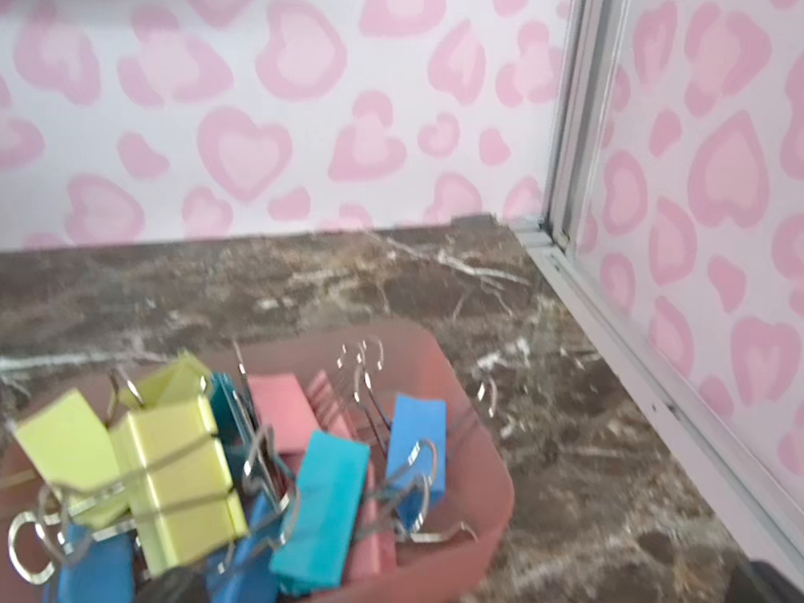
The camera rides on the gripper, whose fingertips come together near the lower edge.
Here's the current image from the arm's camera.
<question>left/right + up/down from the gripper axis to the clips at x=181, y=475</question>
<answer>4.0 inches to the left, 2.1 inches down.</answer>
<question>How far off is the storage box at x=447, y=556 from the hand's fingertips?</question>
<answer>Approximately 4.0 inches.</answer>
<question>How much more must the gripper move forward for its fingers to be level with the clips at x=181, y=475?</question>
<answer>Approximately 3.2 inches.</answer>
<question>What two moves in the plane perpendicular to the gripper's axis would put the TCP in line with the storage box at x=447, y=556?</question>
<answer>0.2 inches to the left, 3.0 inches down.</answer>
